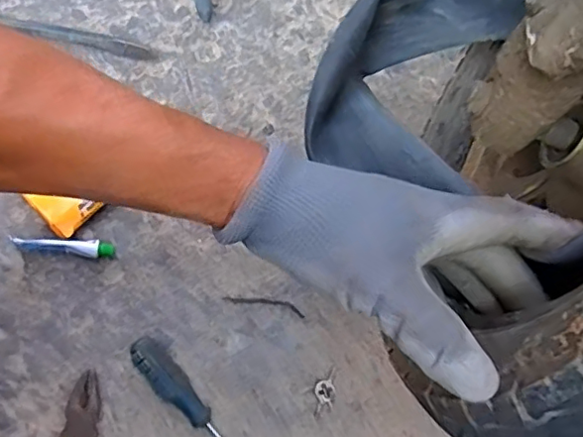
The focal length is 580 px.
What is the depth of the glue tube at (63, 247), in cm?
57.1
